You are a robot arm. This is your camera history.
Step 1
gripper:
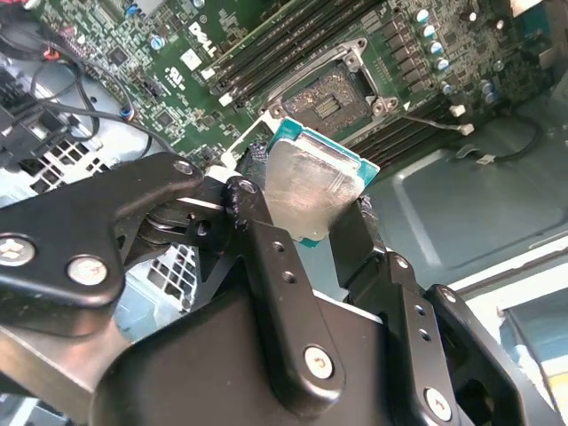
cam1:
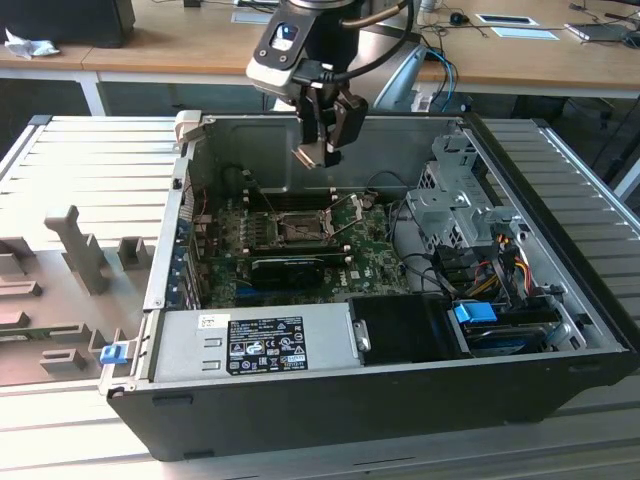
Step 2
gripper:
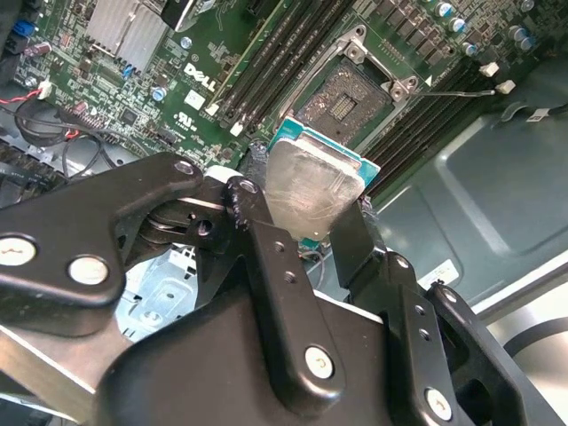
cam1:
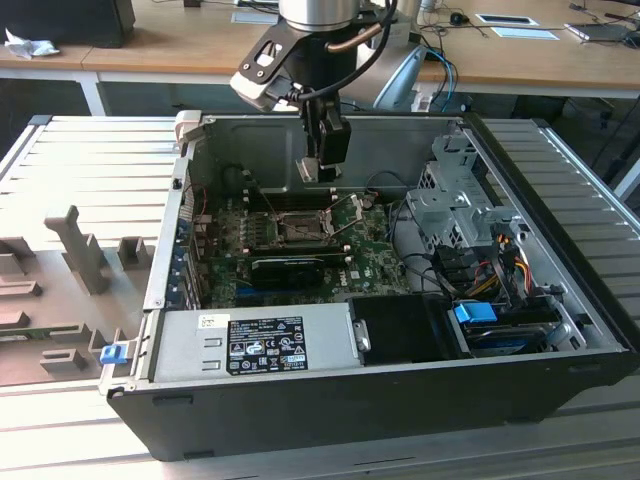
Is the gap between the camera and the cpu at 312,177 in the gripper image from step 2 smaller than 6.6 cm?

no

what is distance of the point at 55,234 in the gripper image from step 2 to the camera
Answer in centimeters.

approx. 6.2 cm

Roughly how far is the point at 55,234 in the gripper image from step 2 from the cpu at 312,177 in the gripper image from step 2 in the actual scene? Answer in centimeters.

approx. 9.8 cm

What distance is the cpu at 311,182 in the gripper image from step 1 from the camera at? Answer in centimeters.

approx. 14.4 cm

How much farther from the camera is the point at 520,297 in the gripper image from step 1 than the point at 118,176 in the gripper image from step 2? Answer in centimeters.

12.6 cm

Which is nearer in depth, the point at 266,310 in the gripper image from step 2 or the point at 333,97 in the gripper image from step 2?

the point at 266,310 in the gripper image from step 2

